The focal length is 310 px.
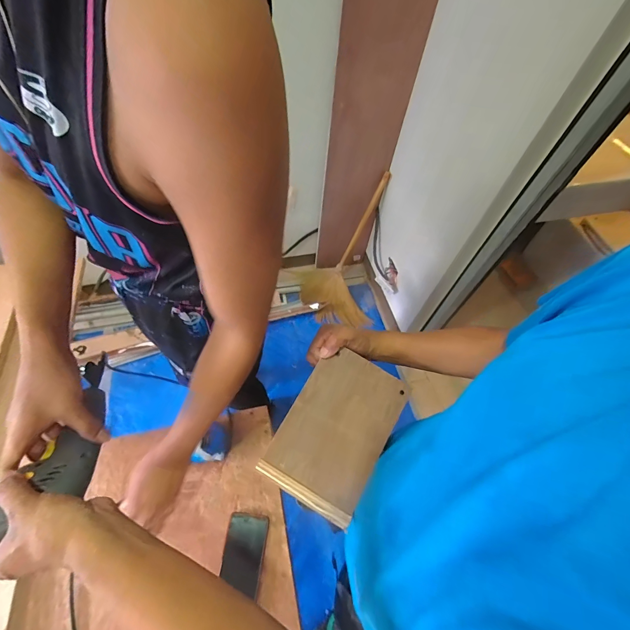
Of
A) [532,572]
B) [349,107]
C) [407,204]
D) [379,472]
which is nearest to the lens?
[532,572]

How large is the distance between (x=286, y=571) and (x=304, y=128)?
1.329m

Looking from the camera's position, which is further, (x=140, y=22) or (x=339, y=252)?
(x=339, y=252)

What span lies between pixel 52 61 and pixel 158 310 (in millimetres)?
348

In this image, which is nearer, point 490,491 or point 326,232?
point 490,491

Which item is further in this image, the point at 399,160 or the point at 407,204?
the point at 407,204

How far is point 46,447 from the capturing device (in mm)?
394

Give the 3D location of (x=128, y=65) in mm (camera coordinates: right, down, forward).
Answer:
(-111, -147, 187)

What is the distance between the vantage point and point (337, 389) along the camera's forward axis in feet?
1.536

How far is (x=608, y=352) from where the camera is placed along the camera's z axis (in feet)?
0.638

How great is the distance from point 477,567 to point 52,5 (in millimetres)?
431

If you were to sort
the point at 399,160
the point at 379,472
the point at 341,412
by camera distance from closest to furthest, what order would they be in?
the point at 379,472, the point at 341,412, the point at 399,160

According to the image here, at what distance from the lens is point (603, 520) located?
152mm

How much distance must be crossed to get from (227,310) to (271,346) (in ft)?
3.893

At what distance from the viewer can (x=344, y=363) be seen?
0.485m

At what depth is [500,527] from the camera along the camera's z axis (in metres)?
0.198

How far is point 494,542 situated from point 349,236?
1.665m

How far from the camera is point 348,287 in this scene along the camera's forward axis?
184.0 cm

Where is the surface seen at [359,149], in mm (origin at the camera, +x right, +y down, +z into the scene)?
(192, -704, 1338)

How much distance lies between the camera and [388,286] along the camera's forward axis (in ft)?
5.089

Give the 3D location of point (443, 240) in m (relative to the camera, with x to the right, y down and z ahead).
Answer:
(0.619, -0.354, 1.494)

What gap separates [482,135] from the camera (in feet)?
3.150

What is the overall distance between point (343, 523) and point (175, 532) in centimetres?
35.7
